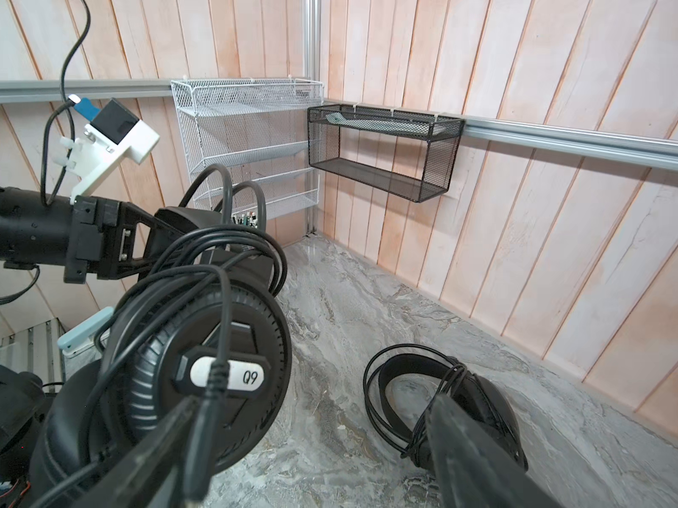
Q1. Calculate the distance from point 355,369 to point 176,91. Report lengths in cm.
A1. about 64 centimetres

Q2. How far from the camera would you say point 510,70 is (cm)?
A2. about 52 centimetres

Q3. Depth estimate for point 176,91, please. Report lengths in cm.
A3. about 56 centimetres

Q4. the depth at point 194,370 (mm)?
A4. about 133 millimetres

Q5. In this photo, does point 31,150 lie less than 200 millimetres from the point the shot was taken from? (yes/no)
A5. no

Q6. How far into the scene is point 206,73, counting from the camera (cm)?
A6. about 62 centimetres

